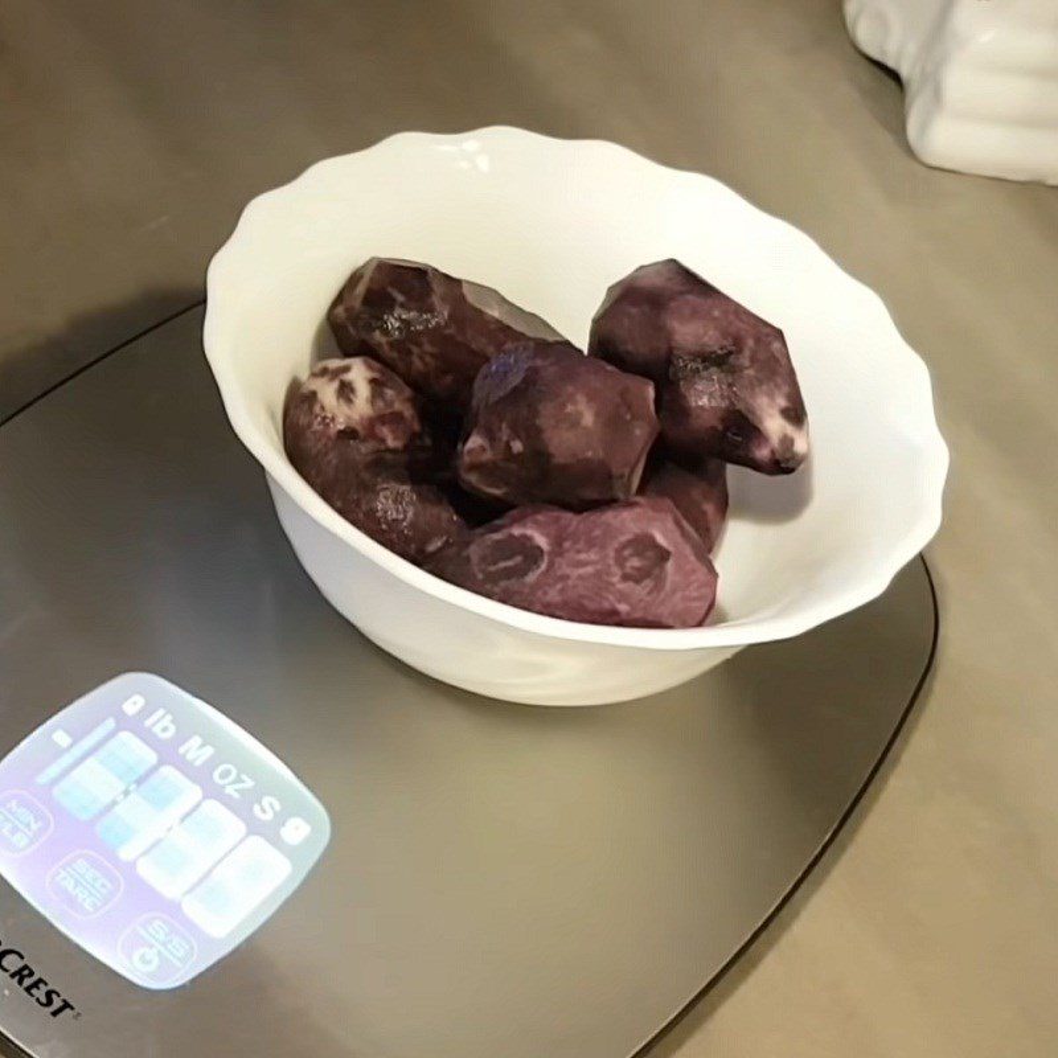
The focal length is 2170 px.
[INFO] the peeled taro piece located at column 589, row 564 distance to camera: 47.0cm.
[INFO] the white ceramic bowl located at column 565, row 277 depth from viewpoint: 56.6cm.
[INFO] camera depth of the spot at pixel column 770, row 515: 53.7cm.
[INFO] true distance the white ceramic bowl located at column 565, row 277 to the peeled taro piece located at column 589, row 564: 12.1cm.
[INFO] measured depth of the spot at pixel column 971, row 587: 61.5cm.
